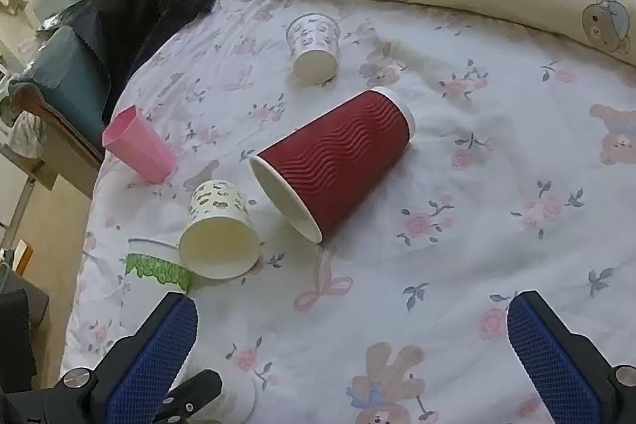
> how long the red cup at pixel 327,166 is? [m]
I'd put the red cup at pixel 327,166 at 0.14 meters.
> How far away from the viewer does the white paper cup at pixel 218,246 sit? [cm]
I'd estimate 31 centimeters.
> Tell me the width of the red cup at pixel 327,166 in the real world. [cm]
About 7 centimeters across.
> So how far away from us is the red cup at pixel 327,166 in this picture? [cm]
About 29 centimeters from the camera.
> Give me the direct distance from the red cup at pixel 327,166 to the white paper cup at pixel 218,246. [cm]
About 12 centimeters.
